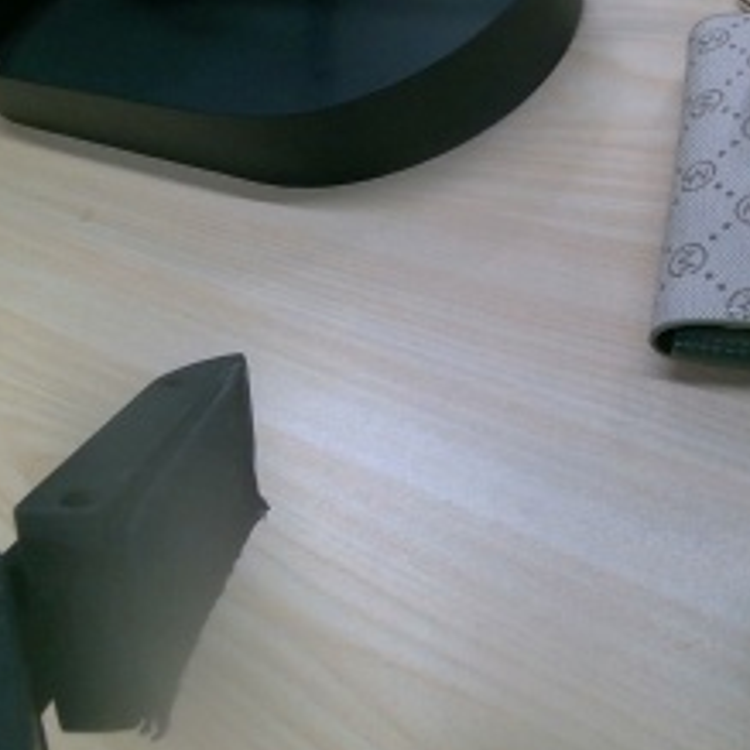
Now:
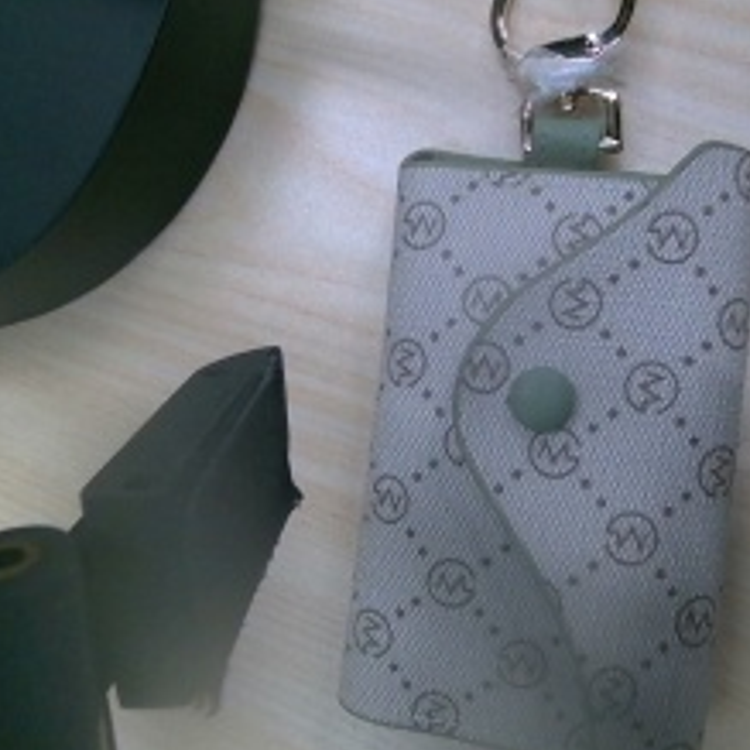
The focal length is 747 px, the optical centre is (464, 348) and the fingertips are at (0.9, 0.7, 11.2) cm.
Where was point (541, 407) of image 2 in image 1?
out of view
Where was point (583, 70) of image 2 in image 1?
out of view
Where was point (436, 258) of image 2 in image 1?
[726, 49]
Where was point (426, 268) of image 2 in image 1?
[719, 56]
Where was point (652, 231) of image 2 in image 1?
out of view
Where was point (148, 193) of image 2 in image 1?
[516, 70]
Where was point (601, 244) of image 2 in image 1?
out of view
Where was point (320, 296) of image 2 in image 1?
[621, 136]
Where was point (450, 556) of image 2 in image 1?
out of view
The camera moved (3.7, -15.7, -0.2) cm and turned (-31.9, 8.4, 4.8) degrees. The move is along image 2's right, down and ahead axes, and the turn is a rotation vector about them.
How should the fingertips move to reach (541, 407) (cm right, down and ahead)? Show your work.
Match in image 1: out of view, so can't triangulate
Depth by eye ≈ 11.8 cm
Right of the camera = (x − centre x) × depth / focal length = (541 − 464) × 11.8 / 747 = 1.2 cm
Down from the camera = (y − centre y) × depth / focal length = (407 − 348) × 11.8 / 747 = 0.9 cm
Offset = (right, down, depth) − fingertips = (1.2, 0.9, 11.8) − (0.9, 0.7, 11.2) = (0.3, 0.2, 0.6) cm
Is that point where the fingertips would close? yes
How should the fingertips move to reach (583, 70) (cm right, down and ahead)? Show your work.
Match in image 1: out of view, so can't triangulate
Depth by eye ≈ 13.4 cm
Right of the camera = (x − centre x) × depth / focal length = (583 − 464) × 13.4 / 747 = 2.1 cm
Down from the camera = (y − centre y) × depth / focal length = (70 − 348) × 13.4 / 747 = -5.0 cm
Offset = (right, down, depth) − fingertips = (2.1, -5.0, 13.4) − (0.9, 0.7, 11.2) = (1.2, -5.7, 2.2) cm
Is that point where the fingertips would close? no
